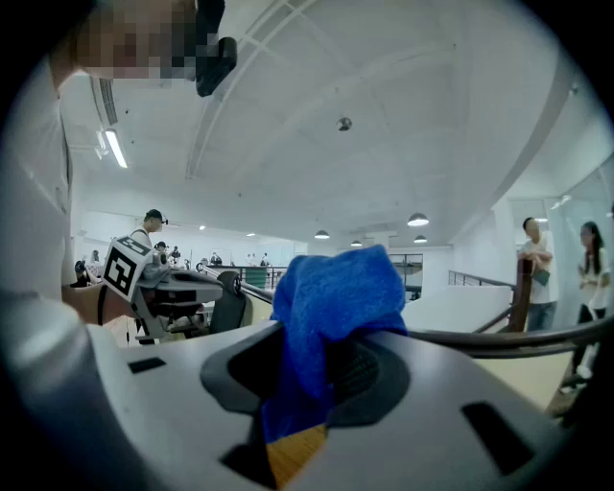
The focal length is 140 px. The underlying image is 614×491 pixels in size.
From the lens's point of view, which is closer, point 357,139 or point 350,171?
point 357,139

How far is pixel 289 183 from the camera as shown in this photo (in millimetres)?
3638

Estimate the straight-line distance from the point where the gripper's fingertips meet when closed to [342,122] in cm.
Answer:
201.5

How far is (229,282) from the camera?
1.06 metres

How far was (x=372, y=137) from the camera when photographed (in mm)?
2126

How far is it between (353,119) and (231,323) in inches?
122.74

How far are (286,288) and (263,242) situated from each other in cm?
599.4

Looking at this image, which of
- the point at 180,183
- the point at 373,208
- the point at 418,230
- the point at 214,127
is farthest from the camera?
the point at 418,230

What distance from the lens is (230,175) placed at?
3.23 m

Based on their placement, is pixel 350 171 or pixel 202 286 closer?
pixel 202 286

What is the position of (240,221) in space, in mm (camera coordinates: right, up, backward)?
(-2092, 820, -4148)

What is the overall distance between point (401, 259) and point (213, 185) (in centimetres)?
765.4

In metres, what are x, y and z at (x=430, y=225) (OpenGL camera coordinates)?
(4.648, 0.843, -4.557)

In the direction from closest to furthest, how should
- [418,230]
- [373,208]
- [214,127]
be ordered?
[214,127], [373,208], [418,230]

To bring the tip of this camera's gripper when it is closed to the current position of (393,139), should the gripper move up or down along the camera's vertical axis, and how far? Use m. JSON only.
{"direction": "up", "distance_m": 2.043}

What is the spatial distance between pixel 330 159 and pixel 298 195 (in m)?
1.59

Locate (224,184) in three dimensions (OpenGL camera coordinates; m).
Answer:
(-2.346, 1.774, -3.539)

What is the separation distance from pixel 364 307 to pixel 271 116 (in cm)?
289.7

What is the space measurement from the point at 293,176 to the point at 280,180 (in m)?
0.37

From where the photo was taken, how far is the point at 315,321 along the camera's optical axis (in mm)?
80

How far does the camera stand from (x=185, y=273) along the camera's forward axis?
21.3 cm

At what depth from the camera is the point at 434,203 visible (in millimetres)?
3520

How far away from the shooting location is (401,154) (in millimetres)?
2339

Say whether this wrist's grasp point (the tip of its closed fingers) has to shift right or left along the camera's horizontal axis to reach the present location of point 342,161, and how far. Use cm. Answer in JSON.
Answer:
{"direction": "right", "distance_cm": 72.3}

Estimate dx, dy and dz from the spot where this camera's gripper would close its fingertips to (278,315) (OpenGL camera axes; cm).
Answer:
(-1.5, 0.4, 0.8)

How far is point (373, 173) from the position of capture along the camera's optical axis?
9.810ft
